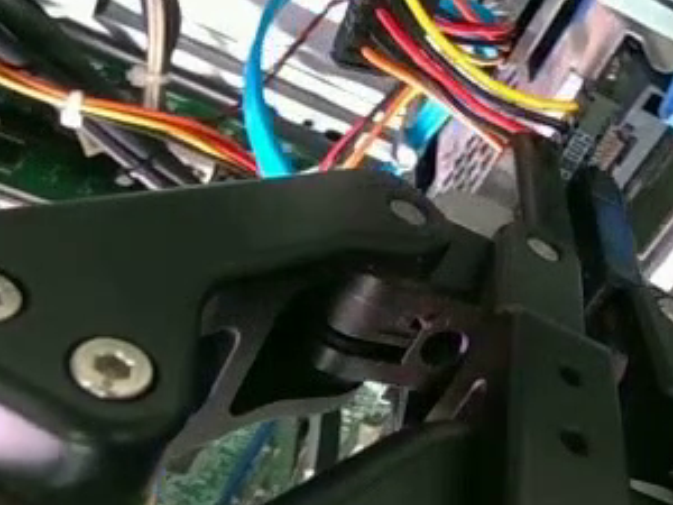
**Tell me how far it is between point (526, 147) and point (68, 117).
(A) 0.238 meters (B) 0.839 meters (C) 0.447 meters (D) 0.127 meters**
D

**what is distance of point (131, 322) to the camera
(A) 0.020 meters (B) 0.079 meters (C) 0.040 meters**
B

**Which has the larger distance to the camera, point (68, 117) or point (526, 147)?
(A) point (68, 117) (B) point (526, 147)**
A

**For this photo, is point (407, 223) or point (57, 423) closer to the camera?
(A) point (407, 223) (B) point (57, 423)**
B

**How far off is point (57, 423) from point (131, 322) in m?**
0.013 meters

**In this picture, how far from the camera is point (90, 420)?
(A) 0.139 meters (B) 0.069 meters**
B

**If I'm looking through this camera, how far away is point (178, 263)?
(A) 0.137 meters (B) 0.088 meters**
B

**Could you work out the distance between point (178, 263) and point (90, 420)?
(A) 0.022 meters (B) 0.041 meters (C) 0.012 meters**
A

